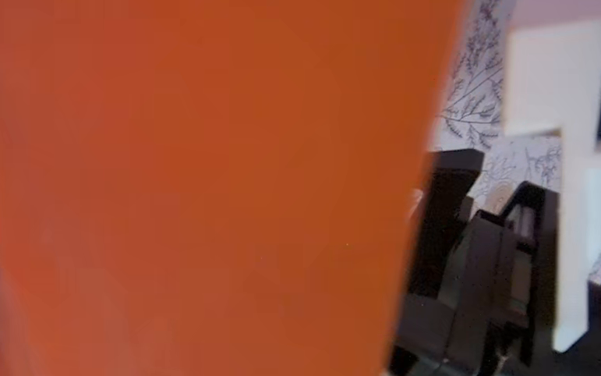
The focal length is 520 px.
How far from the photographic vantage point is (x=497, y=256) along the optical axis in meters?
0.203

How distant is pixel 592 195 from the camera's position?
0.168m

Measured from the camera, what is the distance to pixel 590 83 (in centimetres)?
15.6

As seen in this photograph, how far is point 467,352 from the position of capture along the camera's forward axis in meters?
0.168

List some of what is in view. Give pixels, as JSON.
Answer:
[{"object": "paper", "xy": [183, 176]}]

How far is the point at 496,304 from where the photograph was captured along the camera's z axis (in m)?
0.185
